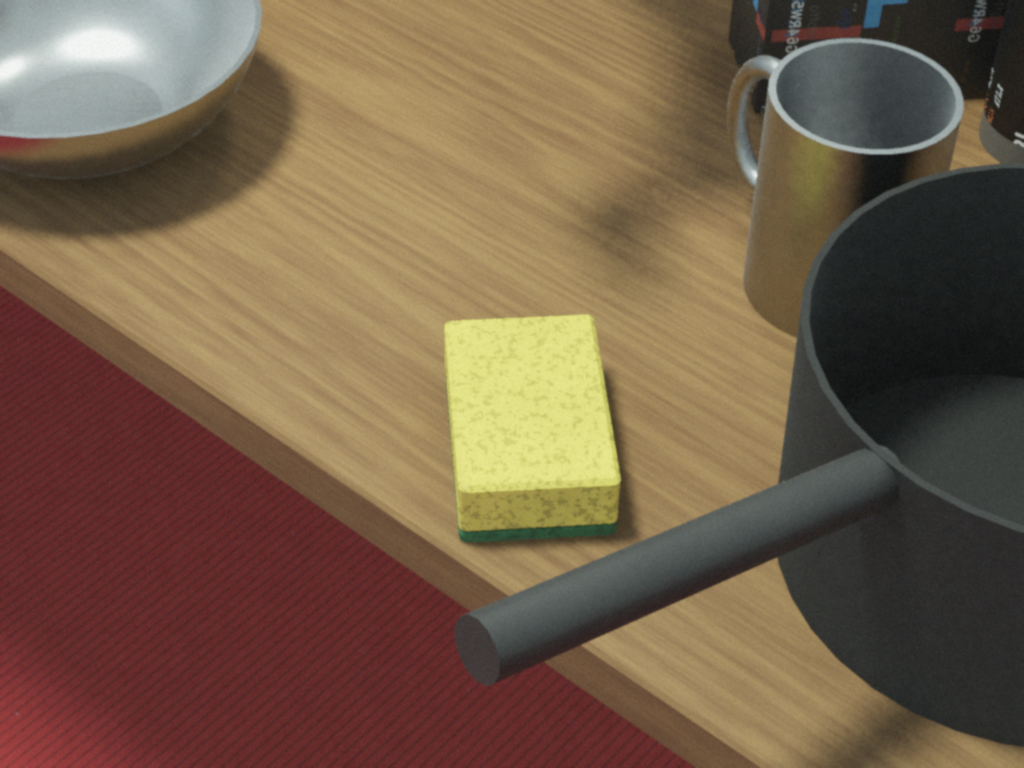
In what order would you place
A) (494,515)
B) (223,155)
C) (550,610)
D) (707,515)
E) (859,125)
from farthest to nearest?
(223,155) → (859,125) → (494,515) → (707,515) → (550,610)

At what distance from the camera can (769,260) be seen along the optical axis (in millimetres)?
832

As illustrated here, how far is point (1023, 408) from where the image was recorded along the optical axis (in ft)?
2.662

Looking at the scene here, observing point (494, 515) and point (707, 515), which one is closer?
point (707, 515)

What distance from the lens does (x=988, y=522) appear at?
2.033ft

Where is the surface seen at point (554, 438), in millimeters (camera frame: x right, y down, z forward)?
(17, 22, 755)

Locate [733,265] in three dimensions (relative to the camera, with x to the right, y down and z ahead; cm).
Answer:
(10.2, -5.5, 88.0)

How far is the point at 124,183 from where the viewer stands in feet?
3.004

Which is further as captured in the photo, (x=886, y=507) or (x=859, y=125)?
(x=859, y=125)

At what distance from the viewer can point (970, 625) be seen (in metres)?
0.657

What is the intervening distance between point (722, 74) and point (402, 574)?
684 millimetres

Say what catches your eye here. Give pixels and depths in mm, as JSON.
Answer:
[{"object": "mug", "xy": [823, 172], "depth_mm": 781}]

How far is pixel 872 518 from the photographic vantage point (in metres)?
0.659

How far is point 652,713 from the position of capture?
71.9 cm

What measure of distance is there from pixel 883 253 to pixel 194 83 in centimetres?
37.9

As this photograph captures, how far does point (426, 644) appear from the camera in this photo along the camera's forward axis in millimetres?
1509

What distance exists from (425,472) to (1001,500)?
0.235 meters

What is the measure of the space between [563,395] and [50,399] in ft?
3.341
